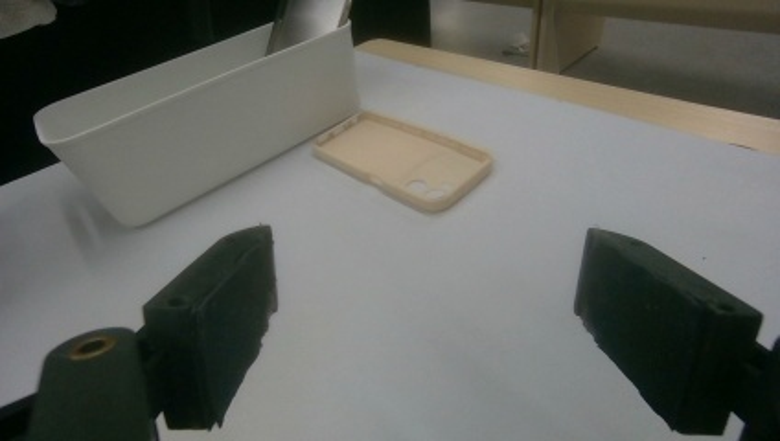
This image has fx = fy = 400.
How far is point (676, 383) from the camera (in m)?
0.07
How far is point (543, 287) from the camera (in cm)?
24.6
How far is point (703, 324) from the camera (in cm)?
6.3
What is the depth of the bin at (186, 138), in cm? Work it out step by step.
Physical span ≈ 25.9 cm
Edge pixels: (74, 172), (354, 69)
Span in pixels = √((354 - 74)² + (172 - 69)²) = 298 px
Depth = focal length × physical span / span in pixels = 400 × 25.9 / 298 = 34.8 cm
